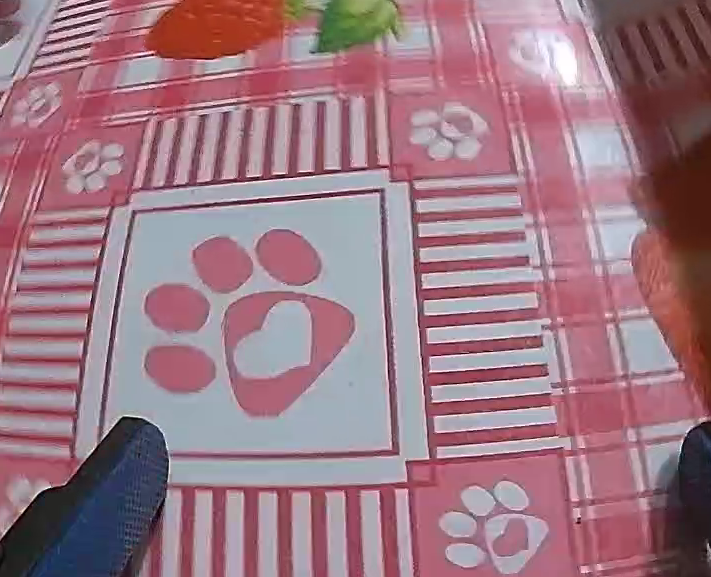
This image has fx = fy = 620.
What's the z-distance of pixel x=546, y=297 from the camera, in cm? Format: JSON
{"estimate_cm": 12.5}

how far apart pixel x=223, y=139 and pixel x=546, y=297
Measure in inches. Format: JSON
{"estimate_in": 3.6}

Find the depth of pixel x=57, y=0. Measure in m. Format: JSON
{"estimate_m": 0.198}

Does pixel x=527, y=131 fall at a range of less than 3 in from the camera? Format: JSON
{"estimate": false}

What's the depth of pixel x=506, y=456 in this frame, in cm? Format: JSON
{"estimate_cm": 11.2}

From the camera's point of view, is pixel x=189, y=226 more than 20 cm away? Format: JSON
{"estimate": false}

